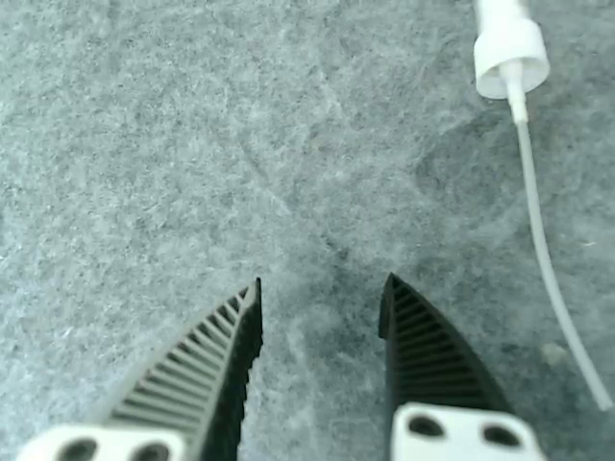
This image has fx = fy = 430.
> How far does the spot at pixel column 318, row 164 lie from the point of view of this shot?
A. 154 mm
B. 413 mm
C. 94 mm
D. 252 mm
A
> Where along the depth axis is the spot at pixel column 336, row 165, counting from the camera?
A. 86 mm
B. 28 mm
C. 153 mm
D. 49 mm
C
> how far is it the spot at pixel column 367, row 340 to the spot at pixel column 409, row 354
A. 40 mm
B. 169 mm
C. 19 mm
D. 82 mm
A
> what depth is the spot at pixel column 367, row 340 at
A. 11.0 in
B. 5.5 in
B
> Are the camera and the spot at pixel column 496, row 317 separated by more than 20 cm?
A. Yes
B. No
B
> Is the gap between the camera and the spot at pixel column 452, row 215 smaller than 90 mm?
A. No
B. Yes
A
